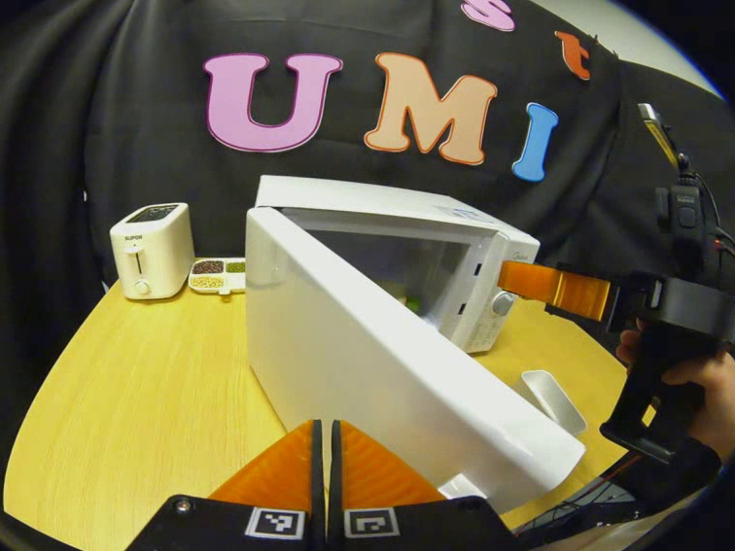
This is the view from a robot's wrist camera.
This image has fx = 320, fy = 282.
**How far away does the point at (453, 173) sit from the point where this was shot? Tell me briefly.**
73.8 cm, roughly.

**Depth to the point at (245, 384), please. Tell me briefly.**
35.9 cm from the camera.

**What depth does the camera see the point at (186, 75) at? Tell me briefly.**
48.1 cm, roughly.

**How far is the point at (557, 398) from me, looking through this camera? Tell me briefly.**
I'd estimate 39.6 cm.

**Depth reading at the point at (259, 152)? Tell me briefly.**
Its depth is about 62.2 cm.

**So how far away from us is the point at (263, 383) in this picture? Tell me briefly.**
Depth: 33.4 cm.

